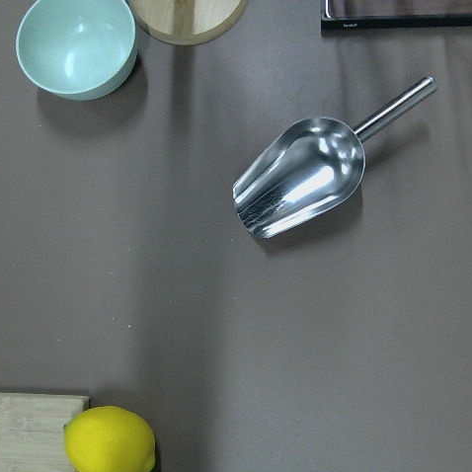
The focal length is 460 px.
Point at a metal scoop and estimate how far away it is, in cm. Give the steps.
Location: (310, 170)
Opposite edges: (311, 119), (361, 178)
Size in pixels = √((361 − 311)² + (178 − 119)²) = 77 px
True size ≈ 8.2 cm
Distance = focal length × true size / size in pixels = 460 × 8.2 / 77 = 49.0 cm
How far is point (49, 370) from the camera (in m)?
0.489
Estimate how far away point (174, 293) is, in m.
0.493
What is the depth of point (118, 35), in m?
0.534
